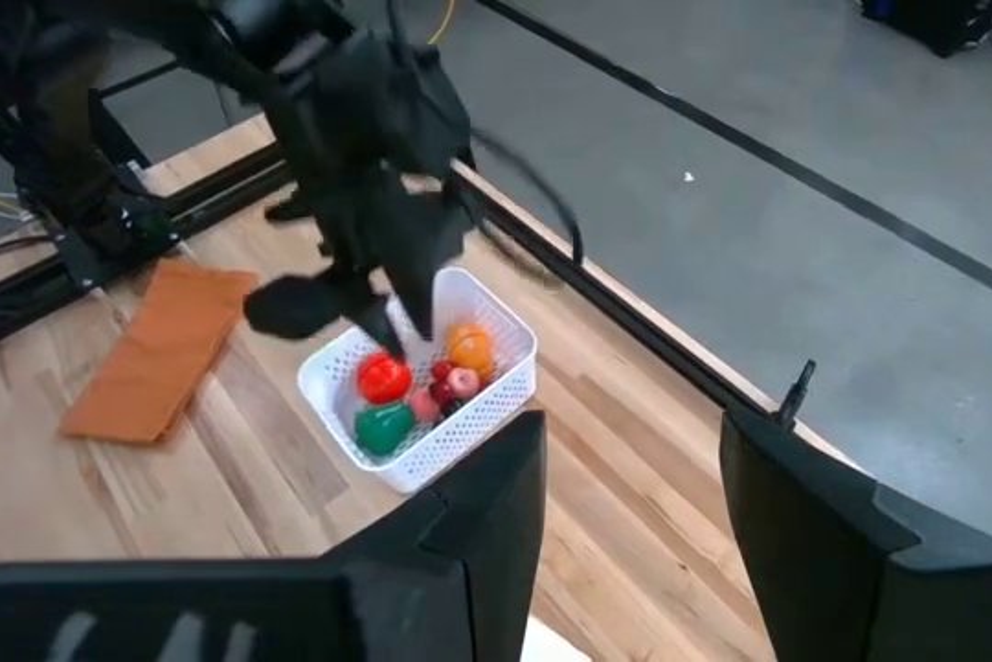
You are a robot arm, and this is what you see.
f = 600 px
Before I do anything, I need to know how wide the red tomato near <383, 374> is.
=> 5.2 cm.
